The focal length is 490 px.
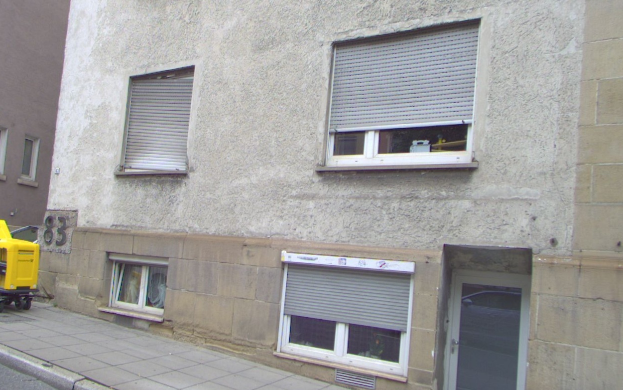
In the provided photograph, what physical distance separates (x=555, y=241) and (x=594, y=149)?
0.97 meters

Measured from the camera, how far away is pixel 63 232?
28.1 feet

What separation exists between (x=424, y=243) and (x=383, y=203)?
2.25 feet

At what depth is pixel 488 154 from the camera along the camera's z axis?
227 inches

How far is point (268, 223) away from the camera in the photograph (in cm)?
689

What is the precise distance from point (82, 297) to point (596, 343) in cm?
749

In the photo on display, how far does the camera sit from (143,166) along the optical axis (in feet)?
27.0

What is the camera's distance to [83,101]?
9.04 meters

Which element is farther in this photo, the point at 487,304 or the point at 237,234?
the point at 237,234

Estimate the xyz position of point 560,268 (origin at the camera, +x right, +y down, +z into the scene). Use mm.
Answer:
(2511, 726, 5225)

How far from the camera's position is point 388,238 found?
6090 mm

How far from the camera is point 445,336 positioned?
6099 mm

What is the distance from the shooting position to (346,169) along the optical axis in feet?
21.1

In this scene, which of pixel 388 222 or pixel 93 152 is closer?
pixel 388 222

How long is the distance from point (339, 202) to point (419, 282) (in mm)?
1397

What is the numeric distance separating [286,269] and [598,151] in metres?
3.74

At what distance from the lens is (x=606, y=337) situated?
4.95m

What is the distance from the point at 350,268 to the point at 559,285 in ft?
7.31

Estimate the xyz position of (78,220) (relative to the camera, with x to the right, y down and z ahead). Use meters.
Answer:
(-4.25, 0.44, 8.60)

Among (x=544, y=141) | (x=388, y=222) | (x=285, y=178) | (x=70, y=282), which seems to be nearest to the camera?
(x=544, y=141)

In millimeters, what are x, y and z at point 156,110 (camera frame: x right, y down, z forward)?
(-2650, -1388, 8306)

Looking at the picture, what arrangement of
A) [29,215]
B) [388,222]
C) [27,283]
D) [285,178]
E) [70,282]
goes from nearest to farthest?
1. [388,222]
2. [285,178]
3. [27,283]
4. [70,282]
5. [29,215]

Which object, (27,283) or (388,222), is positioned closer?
(388,222)
